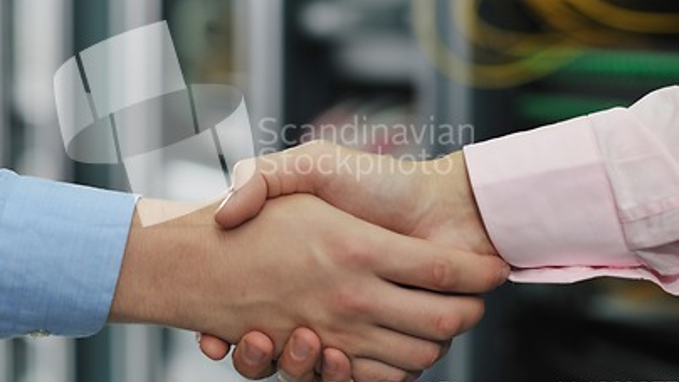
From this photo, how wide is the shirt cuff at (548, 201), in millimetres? About 73 millimetres
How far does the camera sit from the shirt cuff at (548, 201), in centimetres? About 93.7 centimetres
